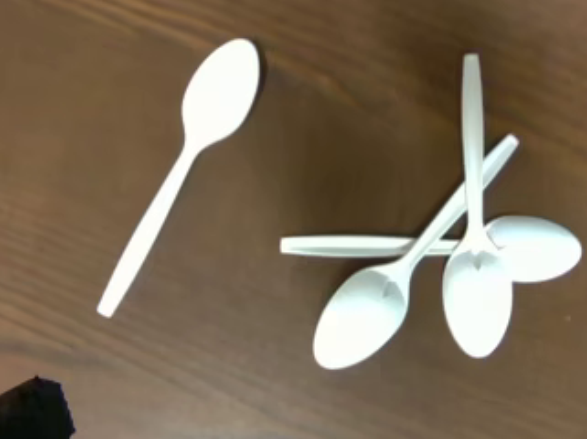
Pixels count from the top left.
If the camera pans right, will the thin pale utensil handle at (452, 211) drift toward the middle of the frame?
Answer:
Yes.
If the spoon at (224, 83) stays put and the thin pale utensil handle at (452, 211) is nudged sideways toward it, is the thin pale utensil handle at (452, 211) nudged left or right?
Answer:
Left.
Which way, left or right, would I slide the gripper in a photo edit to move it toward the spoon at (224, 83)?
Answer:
Left.
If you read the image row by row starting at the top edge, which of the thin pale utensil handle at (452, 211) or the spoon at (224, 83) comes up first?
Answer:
The spoon.
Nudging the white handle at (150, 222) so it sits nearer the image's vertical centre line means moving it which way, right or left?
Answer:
Right.
